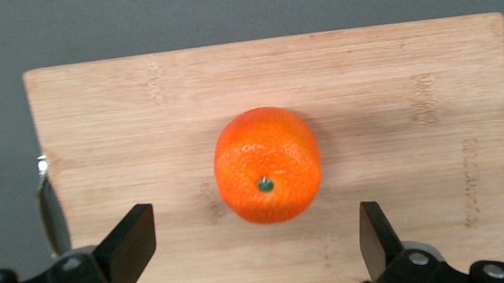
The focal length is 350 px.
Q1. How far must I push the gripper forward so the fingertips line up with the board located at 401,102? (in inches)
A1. Something like 3.2 inches.

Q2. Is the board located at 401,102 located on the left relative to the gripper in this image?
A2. No

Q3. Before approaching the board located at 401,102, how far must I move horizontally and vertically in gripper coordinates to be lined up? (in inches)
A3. The sideways and vertical offset from the gripper's axis to the board located at 401,102 is 3.7 inches right and 1.9 inches up.

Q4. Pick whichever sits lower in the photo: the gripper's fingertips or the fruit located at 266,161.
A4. In the photo, the gripper's fingertips appear lower than the fruit located at 266,161.

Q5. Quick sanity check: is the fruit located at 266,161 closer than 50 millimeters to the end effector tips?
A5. Yes

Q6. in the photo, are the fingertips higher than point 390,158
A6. No.

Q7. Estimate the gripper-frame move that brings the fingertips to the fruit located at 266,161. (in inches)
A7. You'd move 0.1 inches right, 0.9 inches up and 1.3 inches forward.

